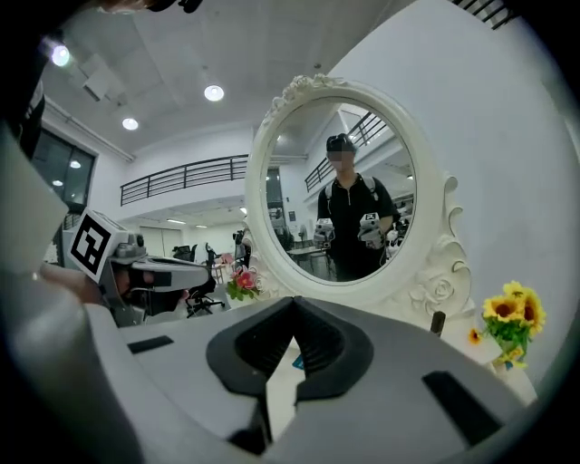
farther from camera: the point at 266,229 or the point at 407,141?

The point at 266,229.

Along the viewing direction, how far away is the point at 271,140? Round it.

Approximately 43 centimeters.

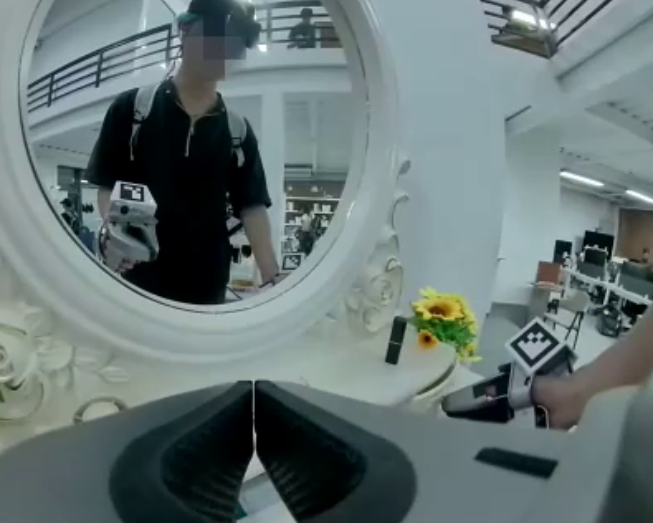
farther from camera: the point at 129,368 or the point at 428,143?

The point at 428,143.

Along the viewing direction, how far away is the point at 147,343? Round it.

Approximately 18 centimeters.

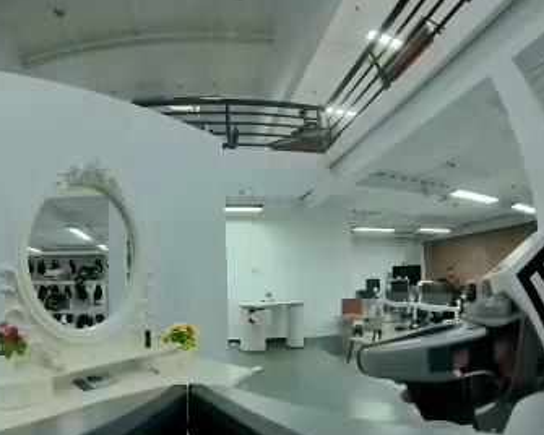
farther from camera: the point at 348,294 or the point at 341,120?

The point at 348,294.

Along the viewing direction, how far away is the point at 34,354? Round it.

Approximately 44 centimeters.

